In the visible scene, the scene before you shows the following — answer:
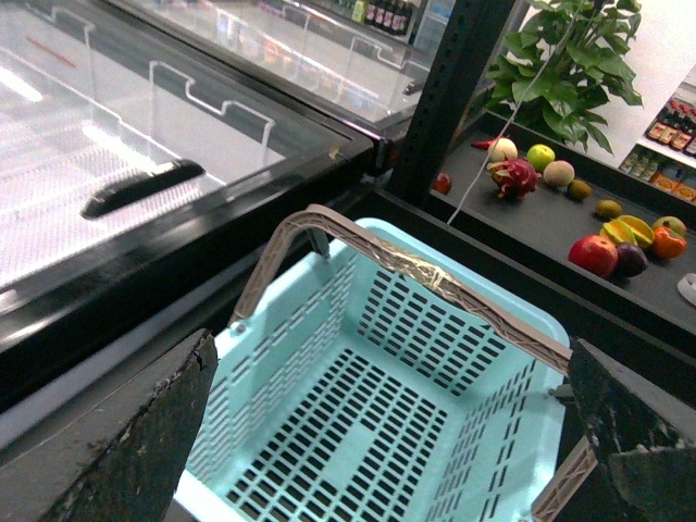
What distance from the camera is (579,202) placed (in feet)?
4.412

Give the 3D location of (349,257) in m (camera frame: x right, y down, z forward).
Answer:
(0.002, -0.012, 0.548)

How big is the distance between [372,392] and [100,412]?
0.565 m

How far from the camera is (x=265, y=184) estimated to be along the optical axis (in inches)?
25.13

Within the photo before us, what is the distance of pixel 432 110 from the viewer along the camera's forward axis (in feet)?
2.547

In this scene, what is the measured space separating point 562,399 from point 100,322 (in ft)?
1.490

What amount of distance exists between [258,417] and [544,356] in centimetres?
33.3

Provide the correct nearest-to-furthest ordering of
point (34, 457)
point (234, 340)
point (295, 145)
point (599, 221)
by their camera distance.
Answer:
point (34, 457) < point (234, 340) < point (295, 145) < point (599, 221)

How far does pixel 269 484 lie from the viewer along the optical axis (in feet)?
1.577

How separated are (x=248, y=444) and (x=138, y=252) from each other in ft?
0.823

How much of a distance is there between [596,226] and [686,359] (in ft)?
1.898

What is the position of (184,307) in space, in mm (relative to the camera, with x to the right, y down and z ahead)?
(-206, 51, 546)

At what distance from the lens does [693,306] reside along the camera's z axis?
104.6cm

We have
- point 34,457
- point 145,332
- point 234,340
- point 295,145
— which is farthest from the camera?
point 295,145

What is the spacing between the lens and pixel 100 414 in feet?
0.229

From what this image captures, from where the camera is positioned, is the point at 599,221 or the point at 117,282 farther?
the point at 599,221

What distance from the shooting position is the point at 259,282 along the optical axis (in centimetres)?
36.1

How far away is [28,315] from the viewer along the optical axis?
0.372 metres

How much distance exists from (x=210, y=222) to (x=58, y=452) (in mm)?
495

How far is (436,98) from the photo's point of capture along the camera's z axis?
762mm

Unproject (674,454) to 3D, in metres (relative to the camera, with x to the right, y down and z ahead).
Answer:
(0.053, 0.030, 0.070)

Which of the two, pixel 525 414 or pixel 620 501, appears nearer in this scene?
pixel 620 501

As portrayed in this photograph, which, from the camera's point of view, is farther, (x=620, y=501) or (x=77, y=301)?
(x=77, y=301)
